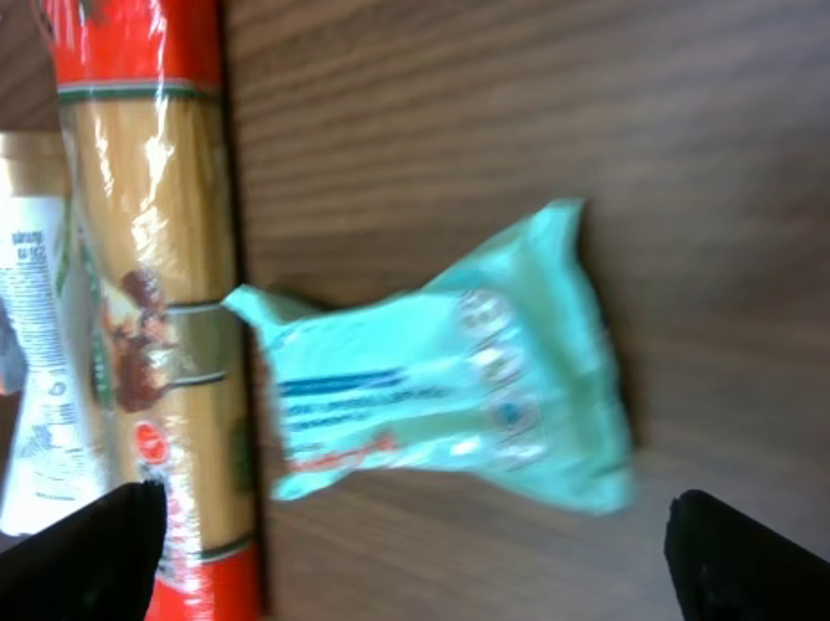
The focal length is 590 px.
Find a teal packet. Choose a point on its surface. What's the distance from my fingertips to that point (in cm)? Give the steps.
Where the fingertips would meet: at (414, 518), depth ≈ 9.5 cm
Teal packet: at (447, 378), depth ≈ 16.5 cm
Ahead = object depth − fingertip depth = 16.5 − 9.5 = 7.0 cm
Right of the fingertips ≈ 0.9 cm
Down from the fingertips ≈ -1.4 cm
Total distance = √(ahead² + right² + down²) = √(7.0² + 0.9² + (-1.4)²) = 7.2 cm
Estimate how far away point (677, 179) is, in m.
0.150
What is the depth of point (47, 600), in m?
0.067
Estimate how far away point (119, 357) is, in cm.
22.8
